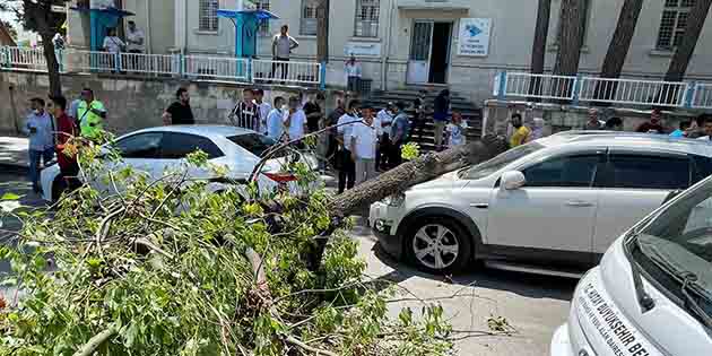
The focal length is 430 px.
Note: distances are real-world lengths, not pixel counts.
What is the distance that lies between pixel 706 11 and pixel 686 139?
9.82m

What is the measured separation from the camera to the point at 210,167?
2.87 m

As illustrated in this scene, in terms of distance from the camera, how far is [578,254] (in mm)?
4262

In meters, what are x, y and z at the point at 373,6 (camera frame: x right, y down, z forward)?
(0.66, -6.47, 16.03)

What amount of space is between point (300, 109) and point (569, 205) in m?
5.48

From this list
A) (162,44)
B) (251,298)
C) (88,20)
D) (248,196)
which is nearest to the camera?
(251,298)

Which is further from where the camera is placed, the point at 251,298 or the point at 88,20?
the point at 88,20

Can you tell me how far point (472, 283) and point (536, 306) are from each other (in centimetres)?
63

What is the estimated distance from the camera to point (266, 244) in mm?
2361

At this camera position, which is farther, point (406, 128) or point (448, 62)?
point (448, 62)

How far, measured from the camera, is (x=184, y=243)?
187cm

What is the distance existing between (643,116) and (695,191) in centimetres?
842

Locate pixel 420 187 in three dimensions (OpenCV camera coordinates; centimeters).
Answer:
(74, 10, 486)

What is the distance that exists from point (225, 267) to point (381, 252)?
3.64 meters

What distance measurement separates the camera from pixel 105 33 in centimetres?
1529

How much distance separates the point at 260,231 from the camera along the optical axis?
7.70 feet

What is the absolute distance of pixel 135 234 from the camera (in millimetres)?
1965

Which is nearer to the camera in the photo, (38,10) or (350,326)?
(350,326)

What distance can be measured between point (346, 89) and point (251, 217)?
9.51 metres

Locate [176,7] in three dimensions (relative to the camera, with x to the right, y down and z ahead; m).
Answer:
(-7.65, -7.28, 18.16)

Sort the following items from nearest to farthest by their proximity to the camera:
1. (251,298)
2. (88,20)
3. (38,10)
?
(251,298) → (38,10) → (88,20)

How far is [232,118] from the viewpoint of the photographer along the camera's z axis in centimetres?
895

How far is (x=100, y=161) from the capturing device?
258cm
